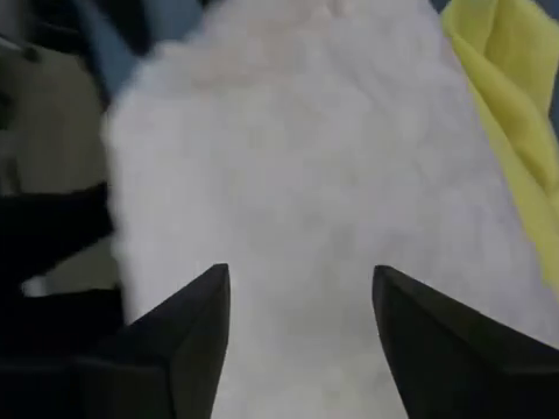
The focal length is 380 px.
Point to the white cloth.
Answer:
(324, 175)

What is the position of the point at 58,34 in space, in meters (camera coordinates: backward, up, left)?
(-0.332, 0.158, 0.200)

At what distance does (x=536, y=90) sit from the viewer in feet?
0.61

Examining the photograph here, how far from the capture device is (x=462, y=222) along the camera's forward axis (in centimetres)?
18.3

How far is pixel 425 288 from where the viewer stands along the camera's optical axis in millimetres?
88

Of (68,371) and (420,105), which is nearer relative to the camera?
(68,371)

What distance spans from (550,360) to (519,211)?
0.14 meters

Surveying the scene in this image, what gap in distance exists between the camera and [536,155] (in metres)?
0.18

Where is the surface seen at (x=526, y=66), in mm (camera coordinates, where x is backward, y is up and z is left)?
(-187, 70, -121)

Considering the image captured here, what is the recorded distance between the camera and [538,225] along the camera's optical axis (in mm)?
179

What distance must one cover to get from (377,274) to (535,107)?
142 mm

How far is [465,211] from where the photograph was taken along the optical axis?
183 millimetres

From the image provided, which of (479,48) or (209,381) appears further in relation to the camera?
(479,48)

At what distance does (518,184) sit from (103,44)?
0.35 metres

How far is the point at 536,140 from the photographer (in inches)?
7.20

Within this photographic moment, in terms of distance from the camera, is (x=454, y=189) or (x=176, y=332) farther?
(x=454, y=189)

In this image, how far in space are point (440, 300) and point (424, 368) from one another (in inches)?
0.56

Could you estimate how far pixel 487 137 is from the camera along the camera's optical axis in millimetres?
187
